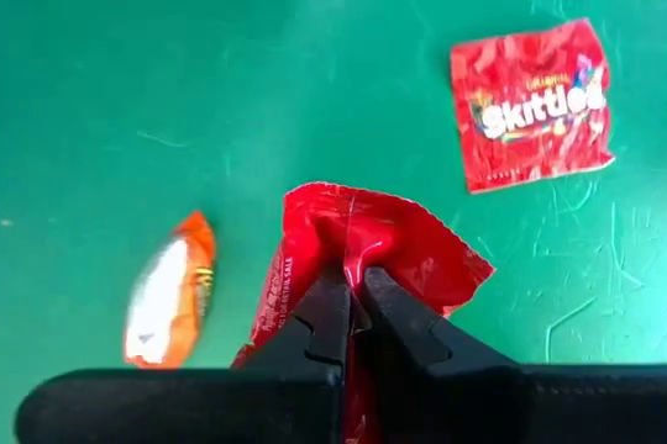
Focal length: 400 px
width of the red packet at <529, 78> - 7.3 cm
